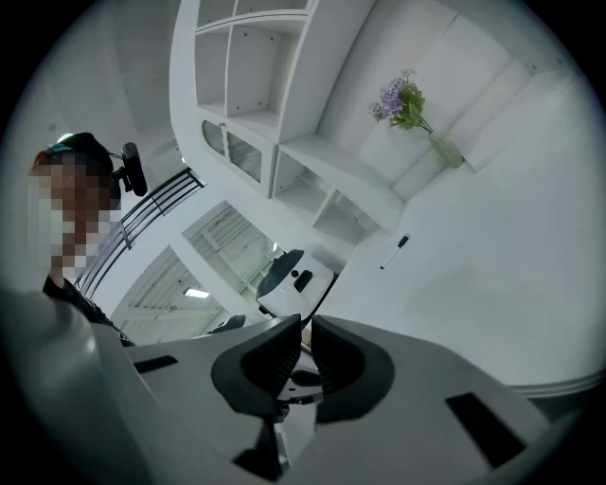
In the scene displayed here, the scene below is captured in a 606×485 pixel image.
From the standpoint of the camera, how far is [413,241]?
0.308 metres

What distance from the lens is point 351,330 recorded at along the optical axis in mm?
76

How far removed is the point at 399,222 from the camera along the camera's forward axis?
0.461m

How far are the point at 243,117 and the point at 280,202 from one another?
0.440 metres

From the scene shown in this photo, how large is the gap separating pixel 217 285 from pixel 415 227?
1.815 m

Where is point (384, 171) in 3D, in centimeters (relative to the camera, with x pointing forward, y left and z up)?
(52.8, -34.5, 30.0)

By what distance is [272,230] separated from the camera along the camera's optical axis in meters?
1.637

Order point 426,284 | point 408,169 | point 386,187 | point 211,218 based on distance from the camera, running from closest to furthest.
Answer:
point 426,284, point 408,169, point 386,187, point 211,218

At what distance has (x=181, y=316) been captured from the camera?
2829mm

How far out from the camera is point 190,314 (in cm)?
315.8

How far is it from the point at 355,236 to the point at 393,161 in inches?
15.84

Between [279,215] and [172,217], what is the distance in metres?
1.659

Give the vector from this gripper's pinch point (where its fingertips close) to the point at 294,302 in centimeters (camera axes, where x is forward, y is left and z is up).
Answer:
(80.5, 6.1, -35.2)

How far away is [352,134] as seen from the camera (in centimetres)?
50.1

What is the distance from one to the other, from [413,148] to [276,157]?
52.4 centimetres

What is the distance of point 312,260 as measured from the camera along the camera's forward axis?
1.123 m

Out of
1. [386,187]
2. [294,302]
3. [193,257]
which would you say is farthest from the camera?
[193,257]

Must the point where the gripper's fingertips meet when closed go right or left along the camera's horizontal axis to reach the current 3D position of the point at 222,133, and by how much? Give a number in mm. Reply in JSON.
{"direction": "left", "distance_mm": 398}

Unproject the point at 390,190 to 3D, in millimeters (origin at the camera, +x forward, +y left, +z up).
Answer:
(534, -366, 217)

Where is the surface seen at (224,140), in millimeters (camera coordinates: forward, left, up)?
(577, 399, 511)

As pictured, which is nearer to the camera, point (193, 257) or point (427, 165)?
point (427, 165)

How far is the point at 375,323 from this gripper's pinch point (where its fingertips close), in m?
0.217

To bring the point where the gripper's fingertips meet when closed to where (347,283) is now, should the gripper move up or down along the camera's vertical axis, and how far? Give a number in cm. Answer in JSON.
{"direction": "down", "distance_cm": 9.8}

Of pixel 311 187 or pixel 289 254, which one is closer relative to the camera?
pixel 311 187

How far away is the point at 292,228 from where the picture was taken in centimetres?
134.9

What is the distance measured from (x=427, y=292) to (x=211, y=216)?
93.60 inches

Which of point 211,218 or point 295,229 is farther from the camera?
point 211,218
